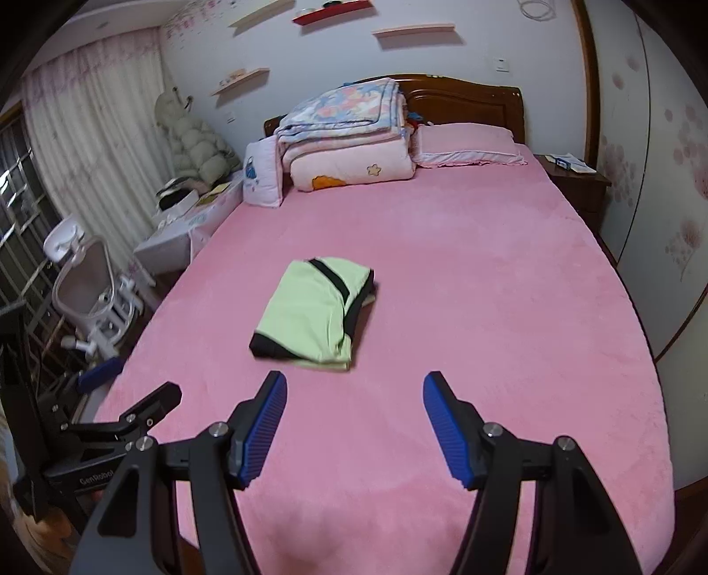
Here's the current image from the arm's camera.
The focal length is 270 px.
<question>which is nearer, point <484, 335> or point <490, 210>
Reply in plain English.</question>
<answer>In this photo, of point <484, 335> and point <490, 210>, the one closer to the camera is point <484, 335>.</answer>
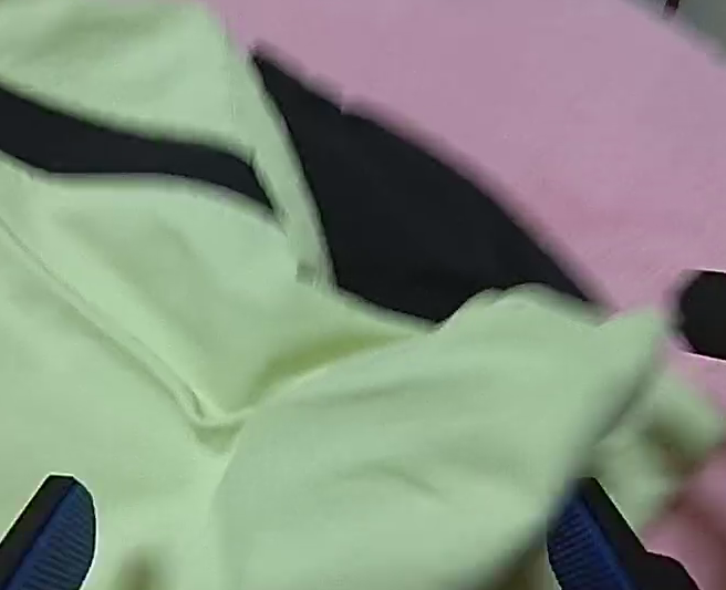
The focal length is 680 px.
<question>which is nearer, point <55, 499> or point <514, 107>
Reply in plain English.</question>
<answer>In this photo, of point <55, 499> and point <514, 107>, the one closer to the camera is point <55, 499>.</answer>
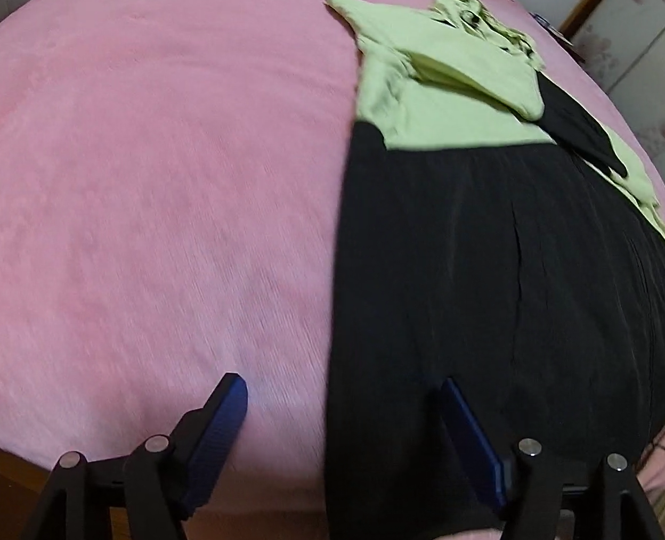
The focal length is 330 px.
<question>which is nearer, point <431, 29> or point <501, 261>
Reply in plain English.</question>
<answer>In this photo, of point <431, 29> and point <501, 261>, the one closer to the camera is point <501, 261>.</answer>
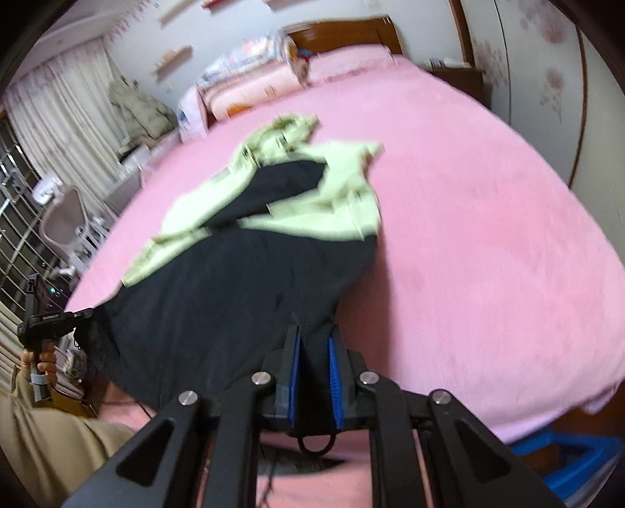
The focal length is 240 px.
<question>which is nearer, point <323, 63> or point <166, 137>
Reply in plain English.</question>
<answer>In this photo, of point <323, 63> and point <166, 137>, the one closer to the camera is point <323, 63>.</answer>
